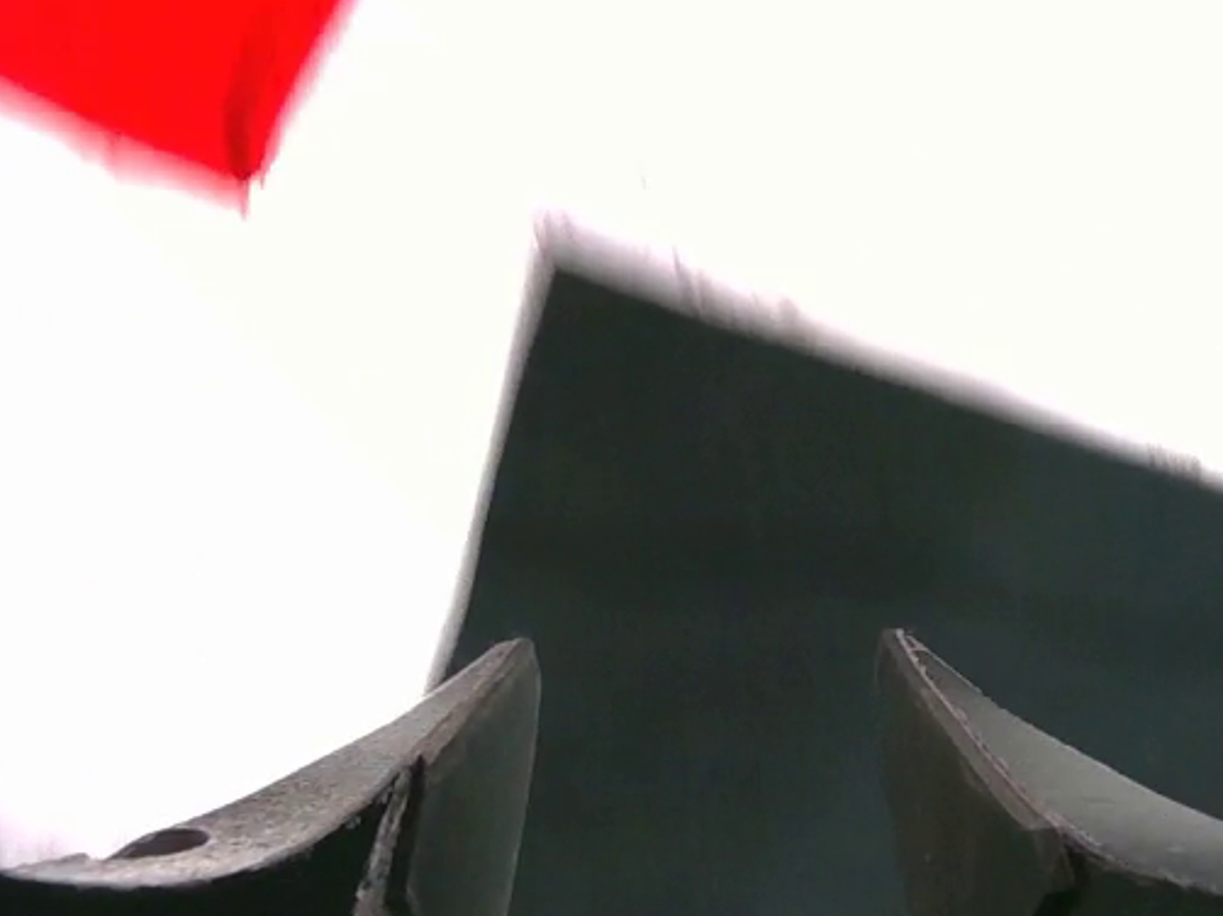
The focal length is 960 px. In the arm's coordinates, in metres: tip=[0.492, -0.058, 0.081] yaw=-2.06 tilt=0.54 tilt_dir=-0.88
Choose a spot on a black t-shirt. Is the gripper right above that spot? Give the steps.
Black t-shirt: pixel (1017, 544)
Where the gripper would land: (640, 526)
Error right in the image ≈ 0.092 m
Error up in the image ≈ -0.012 m
Image right, in the arm's axes = (cos(yaw), sin(yaw)) = (cos(-2.06), sin(-2.06)) = (-0.470, -0.883)
Image up, in the arm's axes = (-sin(yaw), cos(yaw)) = (0.883, -0.470)
Move = error right × image right + error up × image up = 0.092 × (-0.470, -0.883) + (-0.012) × (0.883, -0.470) = (-0.054, -0.076) m
Goal = tip + move = (0.492, -0.058) + (-0.054, -0.076) = (0.438, -0.134) m
Distance to move = √((-0.054)² + (-0.076)²) = 0.093 m
Lined up (within 0.02 m)? 0.093 ≥ 0.02, so no
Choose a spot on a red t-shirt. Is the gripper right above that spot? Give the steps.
Red t-shirt: pixel (166, 40)
Where the gripper would land: (640, 526)
Error right in the image ≈ -0.070 m
Error up in the image ≈ 0.091 m
Image right, in the arm's axes = (cos(yaw), sin(yaw)) = (cos(-2.06), sin(-2.06)) = (-0.470, -0.883)
Image up, in the arm's axes = (-sin(yaw), cos(yaw)) = (0.883, -0.470)
Move = error right × image right + error up × image up = -0.070 × (-0.470, -0.883) + 0.091 × (0.883, -0.470) = (0.113, 0.019) m
Goal = tip + move = (0.492, -0.058) + (0.113, 0.019) = (0.605, -0.039) m
Distance to move = √(0.113² + 0.019²) = 0.115 m
Lined up (within 0.02 m)? 0.115 ≥ 0.02, so no
